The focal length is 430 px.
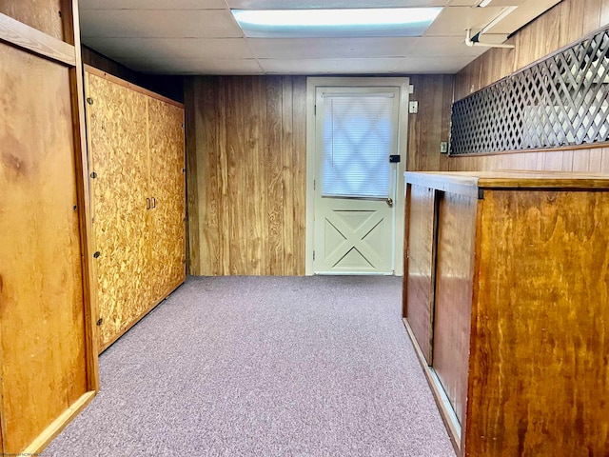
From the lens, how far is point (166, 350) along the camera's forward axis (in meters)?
2.83

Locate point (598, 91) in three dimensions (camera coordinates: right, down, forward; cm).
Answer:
(141, -65, 205)

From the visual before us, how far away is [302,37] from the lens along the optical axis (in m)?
3.14

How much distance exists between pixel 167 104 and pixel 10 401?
9.20 feet

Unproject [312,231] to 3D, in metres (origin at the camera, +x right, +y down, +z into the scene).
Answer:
(0.09, 0.04, 4.73)

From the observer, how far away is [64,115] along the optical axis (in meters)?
2.03

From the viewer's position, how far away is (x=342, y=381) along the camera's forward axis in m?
2.42

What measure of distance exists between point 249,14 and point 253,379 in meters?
2.23

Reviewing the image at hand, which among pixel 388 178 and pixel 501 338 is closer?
pixel 501 338

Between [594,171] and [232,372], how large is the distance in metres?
2.20

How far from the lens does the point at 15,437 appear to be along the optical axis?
1735mm

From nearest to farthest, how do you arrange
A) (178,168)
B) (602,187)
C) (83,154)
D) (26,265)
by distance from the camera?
(602,187)
(26,265)
(83,154)
(178,168)

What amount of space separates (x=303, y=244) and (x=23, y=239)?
3196 mm

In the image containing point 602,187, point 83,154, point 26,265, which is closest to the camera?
point 602,187

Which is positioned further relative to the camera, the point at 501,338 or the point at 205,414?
the point at 205,414

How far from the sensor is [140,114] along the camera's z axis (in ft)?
10.7

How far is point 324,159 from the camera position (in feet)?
15.1

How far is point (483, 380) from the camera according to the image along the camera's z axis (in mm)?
1586

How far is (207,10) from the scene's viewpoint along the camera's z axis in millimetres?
2602

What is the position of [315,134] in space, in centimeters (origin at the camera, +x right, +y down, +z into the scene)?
(12, -100, 457)

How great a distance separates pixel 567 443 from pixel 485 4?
2.25 meters

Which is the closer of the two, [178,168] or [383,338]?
[383,338]

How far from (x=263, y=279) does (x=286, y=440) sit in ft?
9.08
